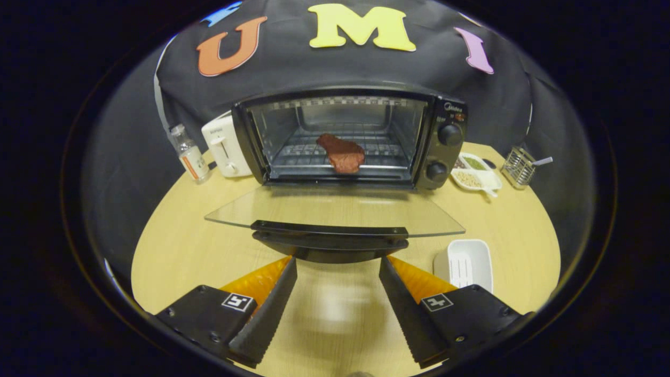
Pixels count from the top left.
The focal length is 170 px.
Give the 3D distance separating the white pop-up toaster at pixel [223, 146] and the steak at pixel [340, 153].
approx. 24.6 centimetres
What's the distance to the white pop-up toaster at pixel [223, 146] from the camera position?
approx. 29.5 centimetres
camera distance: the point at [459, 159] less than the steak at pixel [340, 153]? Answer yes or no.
no
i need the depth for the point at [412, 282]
approx. 9.1 centimetres
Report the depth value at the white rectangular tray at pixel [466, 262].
approx. 16.6 centimetres
